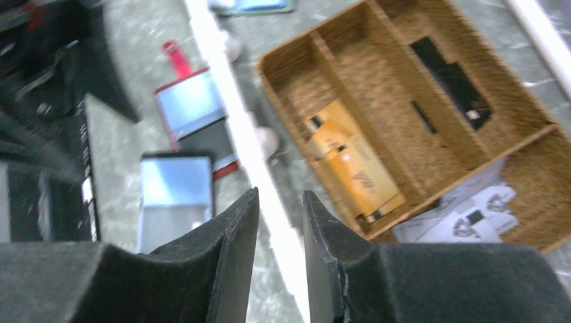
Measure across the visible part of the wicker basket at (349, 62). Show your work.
Real size ≈ 25.7 cm
Edge pixels: (331, 198), (519, 83)
Apparent size = √((519 - 331)² + (198 - 83)²) = 220 px
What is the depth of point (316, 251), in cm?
7.7
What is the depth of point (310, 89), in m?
0.411
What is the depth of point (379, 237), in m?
0.348
